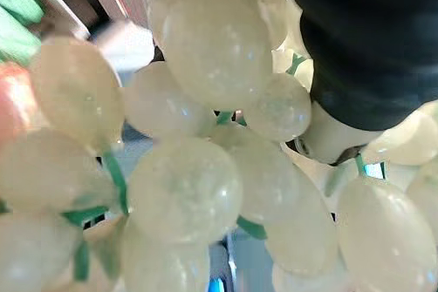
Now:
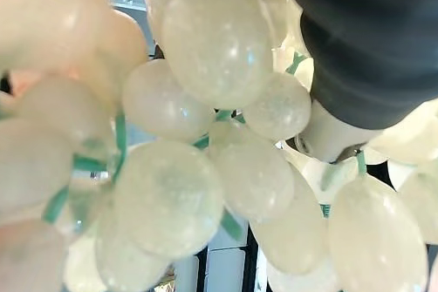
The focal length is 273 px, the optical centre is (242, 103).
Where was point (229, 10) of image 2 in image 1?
moved
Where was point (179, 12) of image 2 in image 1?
moved
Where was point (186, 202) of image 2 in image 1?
moved
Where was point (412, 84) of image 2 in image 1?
on the gripper
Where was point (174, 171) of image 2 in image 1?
moved
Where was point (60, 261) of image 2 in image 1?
out of view
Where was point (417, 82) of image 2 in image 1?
on the gripper
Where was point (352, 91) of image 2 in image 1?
on the gripper
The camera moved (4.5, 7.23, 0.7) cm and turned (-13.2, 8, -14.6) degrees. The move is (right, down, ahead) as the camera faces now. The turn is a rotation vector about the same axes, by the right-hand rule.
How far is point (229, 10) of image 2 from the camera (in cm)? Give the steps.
Same point in image 1: it moved, so can't triangulate
Depth ≈ 7.1 cm
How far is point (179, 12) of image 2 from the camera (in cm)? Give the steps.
Same point in image 1: it moved, so can't triangulate
Depth ≈ 7.4 cm
